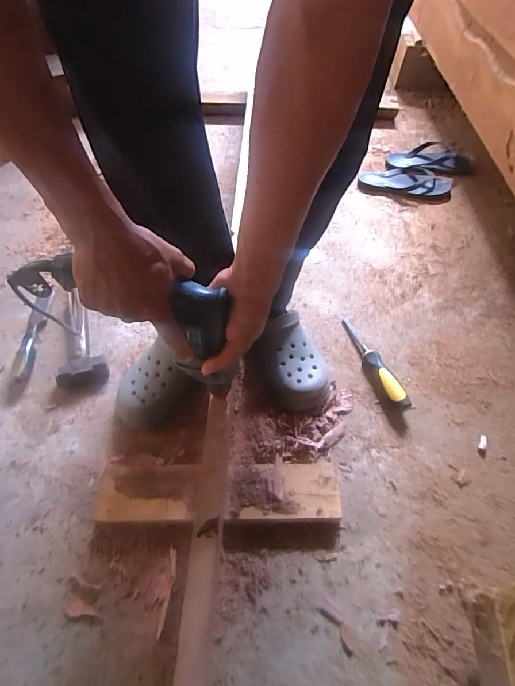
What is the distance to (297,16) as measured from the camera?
262 mm

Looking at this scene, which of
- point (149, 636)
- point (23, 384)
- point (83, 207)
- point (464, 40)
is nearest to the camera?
point (83, 207)

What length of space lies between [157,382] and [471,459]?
0.551m

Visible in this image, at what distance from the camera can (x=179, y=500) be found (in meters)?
0.600

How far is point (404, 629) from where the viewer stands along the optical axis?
1.777 ft

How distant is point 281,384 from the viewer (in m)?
0.716

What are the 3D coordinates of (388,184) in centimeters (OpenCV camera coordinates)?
(37.9, -46.0, 116.0)

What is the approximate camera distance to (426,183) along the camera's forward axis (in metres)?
1.138

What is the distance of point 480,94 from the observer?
1066mm

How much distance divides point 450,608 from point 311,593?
193 millimetres

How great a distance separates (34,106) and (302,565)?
0.614 m

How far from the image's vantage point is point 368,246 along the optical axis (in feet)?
3.301

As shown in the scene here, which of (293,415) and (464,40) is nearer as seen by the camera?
(293,415)

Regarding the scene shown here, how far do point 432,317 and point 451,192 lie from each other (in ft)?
1.607

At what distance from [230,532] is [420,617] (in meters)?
0.284

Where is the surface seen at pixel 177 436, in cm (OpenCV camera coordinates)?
(-13.7, 15.9, 68.1)

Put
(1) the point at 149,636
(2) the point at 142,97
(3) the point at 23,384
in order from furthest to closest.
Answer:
(3) the point at 23,384 → (1) the point at 149,636 → (2) the point at 142,97

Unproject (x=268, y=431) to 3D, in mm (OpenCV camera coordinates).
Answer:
(19, 151, 680)

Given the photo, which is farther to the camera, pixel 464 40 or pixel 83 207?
pixel 464 40

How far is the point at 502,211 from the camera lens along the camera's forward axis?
1093mm

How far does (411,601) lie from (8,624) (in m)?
0.548

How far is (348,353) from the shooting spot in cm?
80.7

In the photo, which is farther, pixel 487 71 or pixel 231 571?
pixel 487 71
